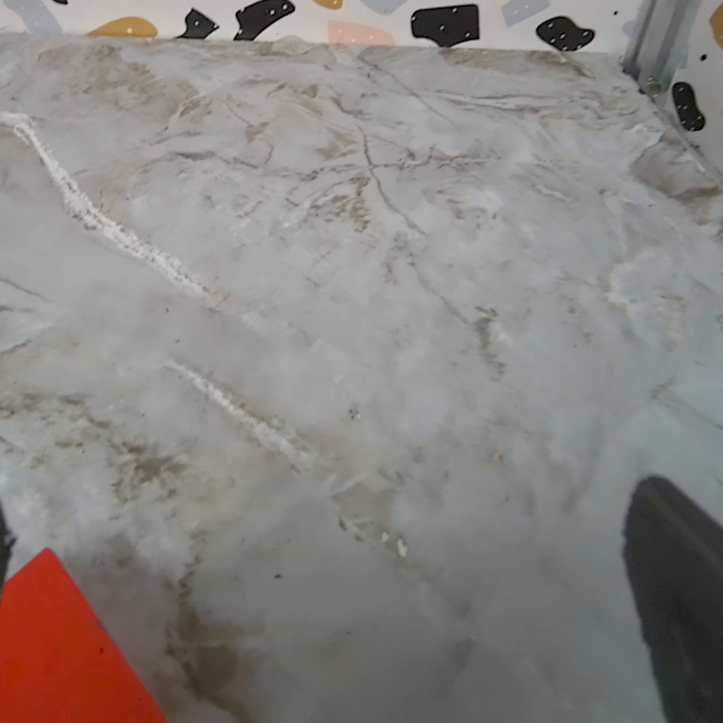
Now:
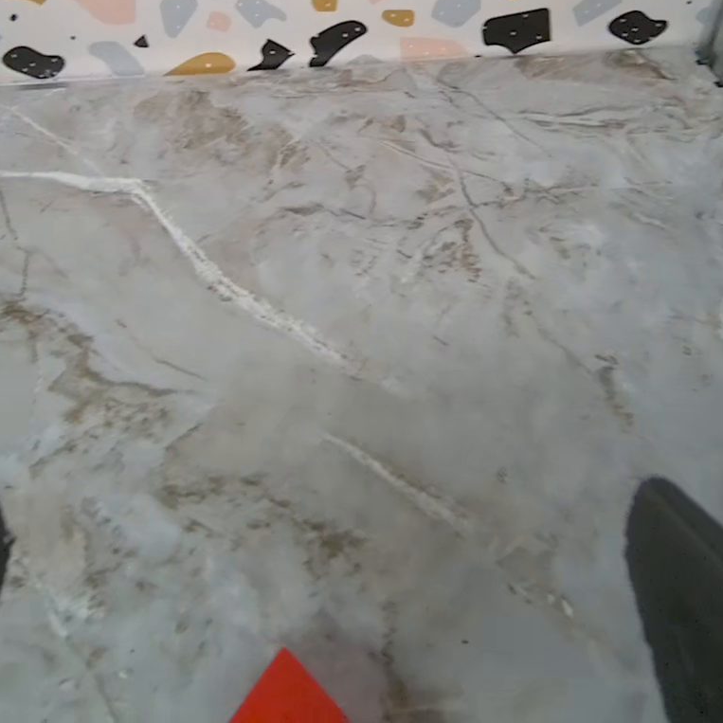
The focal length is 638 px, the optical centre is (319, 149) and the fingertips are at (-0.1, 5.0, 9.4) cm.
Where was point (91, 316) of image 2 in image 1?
out of view
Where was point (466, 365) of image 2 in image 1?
[336, 306]
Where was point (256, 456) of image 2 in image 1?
[84, 376]
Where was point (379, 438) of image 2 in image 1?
[226, 368]
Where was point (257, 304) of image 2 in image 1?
[122, 234]
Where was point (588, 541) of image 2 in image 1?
[437, 482]
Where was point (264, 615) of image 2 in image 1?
[52, 536]
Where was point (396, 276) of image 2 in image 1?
[279, 220]
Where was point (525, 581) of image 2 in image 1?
[359, 518]
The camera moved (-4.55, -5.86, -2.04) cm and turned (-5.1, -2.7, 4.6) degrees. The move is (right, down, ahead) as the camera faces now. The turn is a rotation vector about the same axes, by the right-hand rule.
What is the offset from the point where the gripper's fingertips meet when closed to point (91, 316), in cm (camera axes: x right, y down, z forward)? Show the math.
Match in image 1: out of view, so can't triangulate
Depth by eye ≈ 33.4 cm
Right of the camera ≈ -11.9 cm
Down from the camera ≈ 8.2 cm
From the fingertips = (right, down, depth) − fingertips = (-11.9, 8.2, 33.4) − (-0.1, 5.0, 9.4) = (-11.8, 3.2, 24.0) cm
If I closed now, would that point be between the fingertips? no
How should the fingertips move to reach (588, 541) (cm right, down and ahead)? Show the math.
Match in image 1: (437, 482)
Lens distortion: small
Corrected for the turn = (437, 482) rotated by (5.1, 2.7, -4.6) degrees = (486, 405)
Parallax in y = 405 − 541 = -136 px
Pixels from centre = 405 − 149 = 256 px
Depth = (focal length × move down − pixels from centre × move ahead) ÷ parallax = (638 × (-5.86) − 256 × (-2.04)) ÷ (-136) = (-3738.68 − (-522.24)) ÷ (-136) = -3216.44 ÷ (-136) = 23.7 cm
Right of the camera ≈ 10.0 cm
Down from the camera ≈ 13.7 cm
From the fingertips = (right, down, depth) − fingertips = (10.0, 13.7, 23.7) − (-0.1, 5.0, 9.4) = (10.1, 8.7, 14.3) cm
If I closed now, would that point be between the fingertips? no
